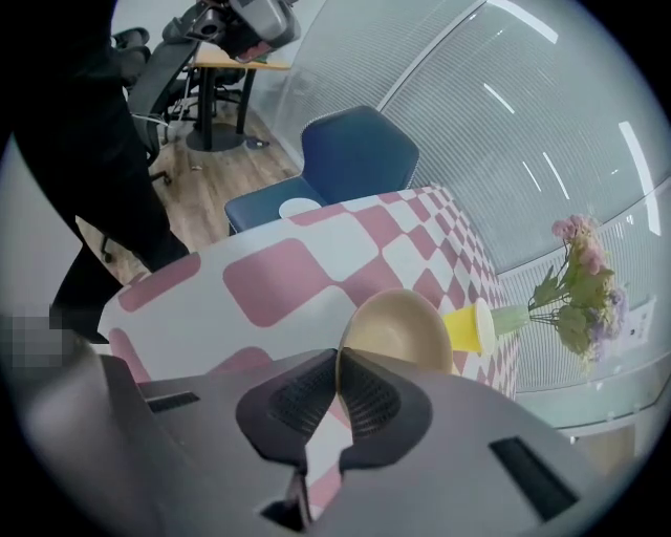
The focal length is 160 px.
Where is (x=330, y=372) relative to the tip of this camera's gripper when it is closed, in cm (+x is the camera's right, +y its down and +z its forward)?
(0.2, 1.4, -1.1)

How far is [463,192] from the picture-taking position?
2.042ft

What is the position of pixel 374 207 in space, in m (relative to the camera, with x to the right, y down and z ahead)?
(0.061, -0.107, 0.254)

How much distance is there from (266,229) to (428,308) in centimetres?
17.9

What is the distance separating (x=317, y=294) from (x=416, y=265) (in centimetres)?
18.4

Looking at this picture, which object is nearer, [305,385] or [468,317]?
[305,385]

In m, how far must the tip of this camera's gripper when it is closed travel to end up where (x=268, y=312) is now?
0.06

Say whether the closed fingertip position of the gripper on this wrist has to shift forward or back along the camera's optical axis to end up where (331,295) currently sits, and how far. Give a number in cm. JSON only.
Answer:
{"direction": "forward", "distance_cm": 5.3}

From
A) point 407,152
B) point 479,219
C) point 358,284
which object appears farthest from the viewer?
point 479,219

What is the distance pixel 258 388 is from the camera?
0.05 metres

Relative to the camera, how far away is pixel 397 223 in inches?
10.67

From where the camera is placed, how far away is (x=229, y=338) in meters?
0.10

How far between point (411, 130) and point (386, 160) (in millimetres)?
450

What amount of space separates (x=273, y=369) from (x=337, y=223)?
172 millimetres

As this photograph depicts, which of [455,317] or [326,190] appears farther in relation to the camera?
[326,190]

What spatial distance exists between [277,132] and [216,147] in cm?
66.8

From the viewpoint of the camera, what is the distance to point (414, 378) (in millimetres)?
60

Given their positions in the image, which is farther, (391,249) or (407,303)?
(391,249)

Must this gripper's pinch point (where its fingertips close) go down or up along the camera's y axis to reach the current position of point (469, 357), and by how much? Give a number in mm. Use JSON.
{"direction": "down", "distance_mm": 125}

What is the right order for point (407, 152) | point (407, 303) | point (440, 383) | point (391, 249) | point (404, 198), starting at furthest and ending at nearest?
point (407, 152)
point (404, 198)
point (391, 249)
point (407, 303)
point (440, 383)

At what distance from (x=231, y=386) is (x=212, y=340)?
0.07m

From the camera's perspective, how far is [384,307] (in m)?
0.14

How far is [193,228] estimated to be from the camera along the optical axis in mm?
774

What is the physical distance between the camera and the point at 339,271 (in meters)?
0.17

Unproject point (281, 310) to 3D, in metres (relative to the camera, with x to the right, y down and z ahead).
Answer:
(-0.049, 0.035, 0.131)

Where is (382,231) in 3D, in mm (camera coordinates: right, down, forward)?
(68, -61, 238)

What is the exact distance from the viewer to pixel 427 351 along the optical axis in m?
0.14
